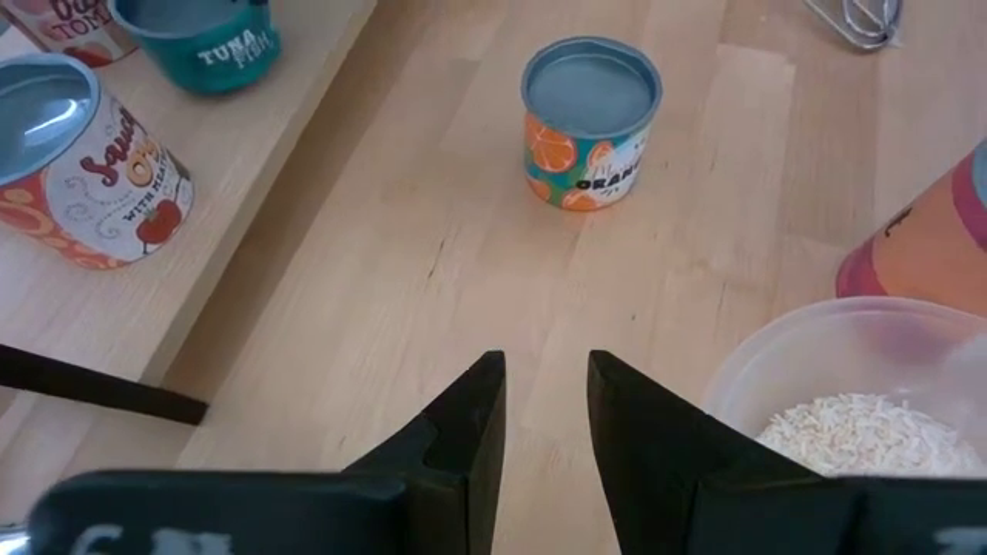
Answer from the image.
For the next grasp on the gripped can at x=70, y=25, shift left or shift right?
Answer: Left
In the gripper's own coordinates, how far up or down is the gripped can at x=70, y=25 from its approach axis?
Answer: 3.6 inches up
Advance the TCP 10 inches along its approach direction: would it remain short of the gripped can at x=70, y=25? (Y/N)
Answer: N
